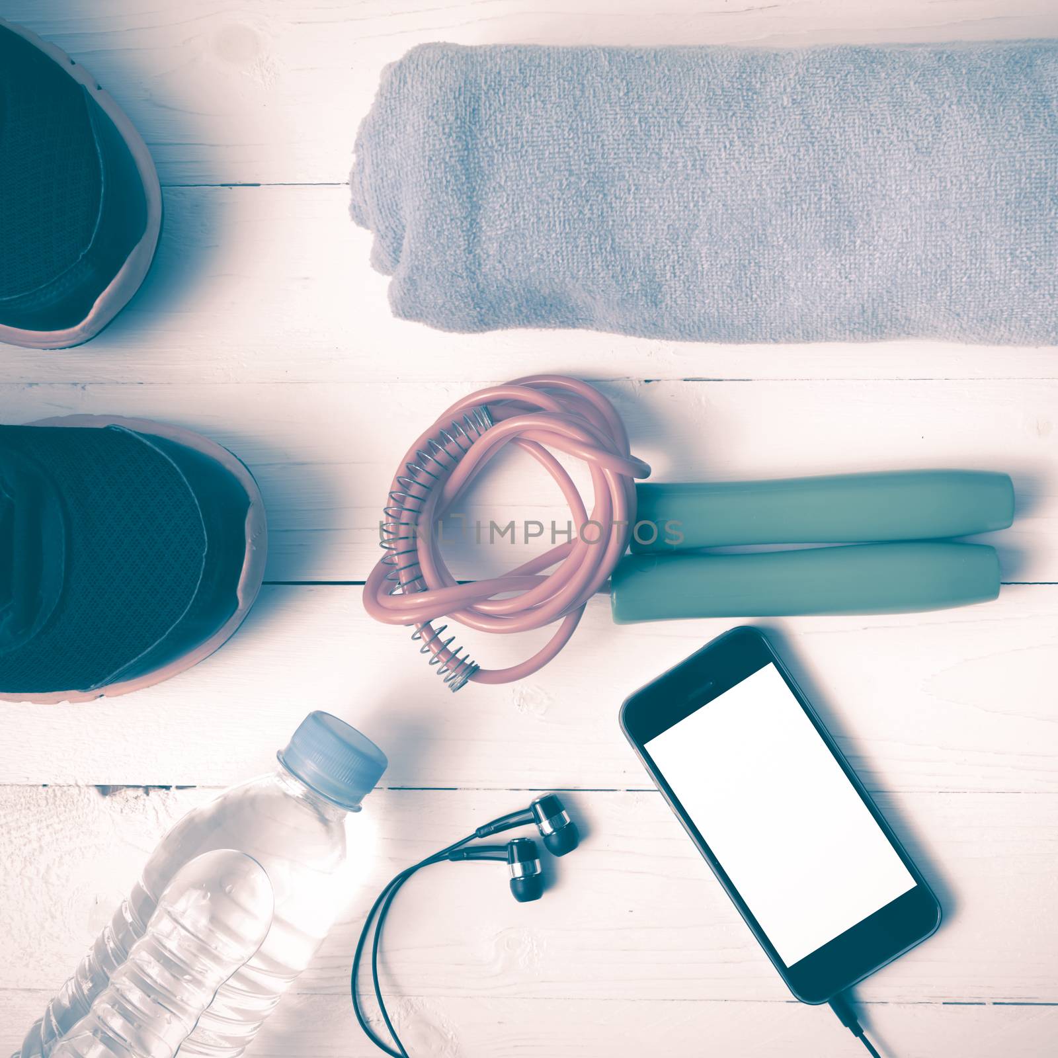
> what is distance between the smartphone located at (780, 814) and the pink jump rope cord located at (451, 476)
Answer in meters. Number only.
0.162
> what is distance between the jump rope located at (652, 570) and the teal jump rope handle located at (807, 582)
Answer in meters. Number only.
0.050
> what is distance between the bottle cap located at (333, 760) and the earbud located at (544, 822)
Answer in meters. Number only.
0.075
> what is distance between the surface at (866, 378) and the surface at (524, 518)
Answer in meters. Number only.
0.126
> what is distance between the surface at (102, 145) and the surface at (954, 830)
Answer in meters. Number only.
0.359
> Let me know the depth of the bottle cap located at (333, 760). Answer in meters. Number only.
0.330
